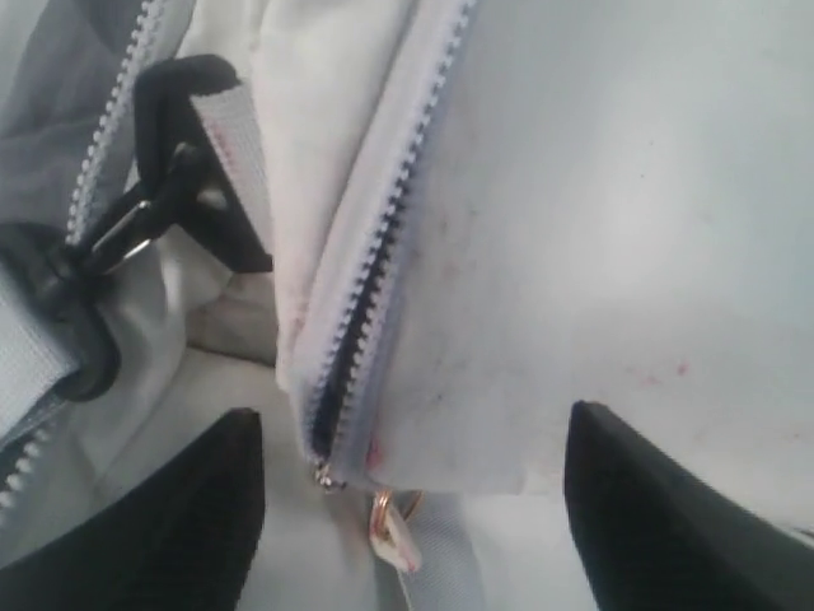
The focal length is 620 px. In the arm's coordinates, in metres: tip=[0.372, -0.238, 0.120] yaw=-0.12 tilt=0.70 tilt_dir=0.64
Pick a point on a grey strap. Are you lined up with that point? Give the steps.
Grey strap: at (34, 359)
Going straight down, the gripper lands at: (268, 406)
Offset right in the image ≈ -0.061 m
Offset up in the image ≈ 0.015 m
Image right, in the arm's axes = (cos(yaw), sin(yaw)) = (cos(-0.12), sin(-0.12)) = (0.993, -0.120)
Image up, in the arm's axes = (-sin(yaw), cos(yaw)) = (0.120, 0.993)
Move = offset right × image right + offset up × image up = -0.061 × (0.993, -0.120) + 0.015 × (0.120, 0.993) = (-0.059, 0.022) m
Goal = tip + move = (0.372, -0.238) + (-0.059, 0.022) = (0.313, -0.216) m
Distance to move = √((-0.059)² + 0.022²) = 0.063 m
Lined up (within 0.02 m)? 0.063 ≥ 0.02, so no
